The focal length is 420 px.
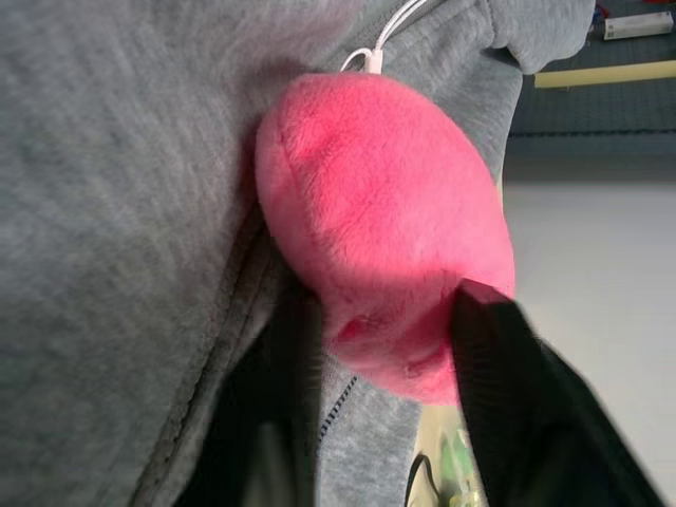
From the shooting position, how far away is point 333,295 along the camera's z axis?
3.23 inches

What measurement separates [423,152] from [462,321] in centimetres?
3.7

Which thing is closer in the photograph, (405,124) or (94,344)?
(94,344)

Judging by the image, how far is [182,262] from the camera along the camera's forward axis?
0.259 ft

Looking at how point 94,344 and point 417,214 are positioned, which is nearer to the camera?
point 94,344

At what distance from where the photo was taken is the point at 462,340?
86 mm

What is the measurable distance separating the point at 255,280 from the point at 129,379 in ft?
0.114

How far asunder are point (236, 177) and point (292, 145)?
0.018 metres

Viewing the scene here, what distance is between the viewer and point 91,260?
0.062 m

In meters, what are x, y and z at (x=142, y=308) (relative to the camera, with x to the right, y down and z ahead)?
(-0.032, 0.009, 0.070)

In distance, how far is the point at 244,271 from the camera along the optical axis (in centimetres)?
9.5

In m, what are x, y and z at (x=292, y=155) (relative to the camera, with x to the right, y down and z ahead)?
(-0.008, -0.019, 0.079)

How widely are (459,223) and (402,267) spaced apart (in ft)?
0.061

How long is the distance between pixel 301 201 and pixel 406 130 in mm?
28

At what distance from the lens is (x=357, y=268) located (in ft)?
0.265

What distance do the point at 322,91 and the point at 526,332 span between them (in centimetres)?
6.0

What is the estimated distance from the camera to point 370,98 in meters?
0.086

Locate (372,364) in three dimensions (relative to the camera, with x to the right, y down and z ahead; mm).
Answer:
(9, 25, 93)

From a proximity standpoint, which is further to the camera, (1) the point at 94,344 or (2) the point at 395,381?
(2) the point at 395,381

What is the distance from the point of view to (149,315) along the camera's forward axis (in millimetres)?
71

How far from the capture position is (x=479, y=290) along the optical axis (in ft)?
0.280
